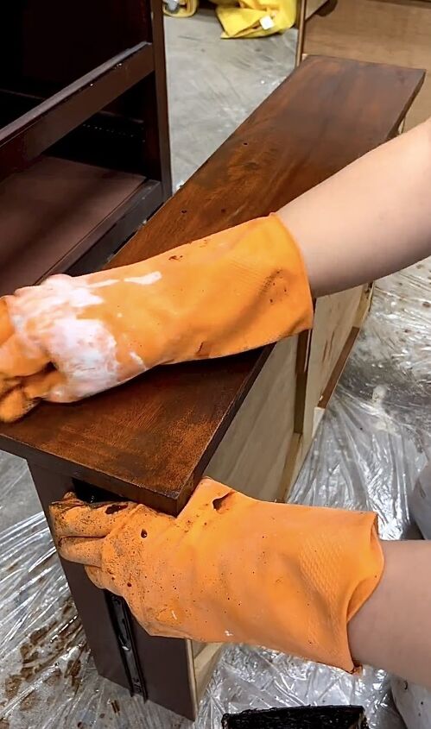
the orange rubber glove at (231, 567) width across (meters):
0.122
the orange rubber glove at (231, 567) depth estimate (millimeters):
791
